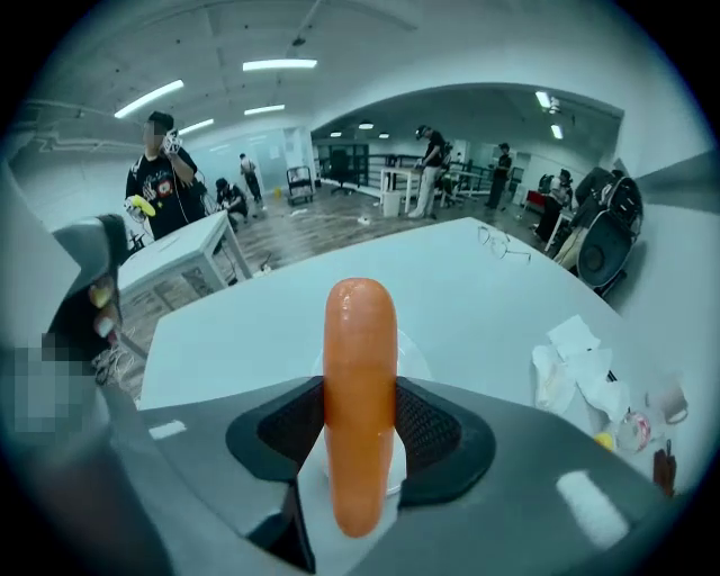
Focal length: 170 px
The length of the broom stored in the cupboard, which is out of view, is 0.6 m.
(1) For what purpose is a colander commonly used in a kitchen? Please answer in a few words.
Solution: Draining water from food
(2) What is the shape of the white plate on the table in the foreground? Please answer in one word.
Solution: Round
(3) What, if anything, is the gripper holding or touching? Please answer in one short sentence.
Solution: The gripper is holding a smooth, elongated orange object with rounded ends that resembles a sausage.
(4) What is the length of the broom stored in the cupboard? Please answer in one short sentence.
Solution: The broom stored in the cupboard is 0.6 m long.
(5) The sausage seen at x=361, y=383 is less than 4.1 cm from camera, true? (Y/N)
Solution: N
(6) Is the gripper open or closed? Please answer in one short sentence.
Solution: The gripper is closed on an object.
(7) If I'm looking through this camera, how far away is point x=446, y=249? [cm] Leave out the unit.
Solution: 37.9
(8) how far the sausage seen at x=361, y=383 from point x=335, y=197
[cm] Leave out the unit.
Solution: 422.7
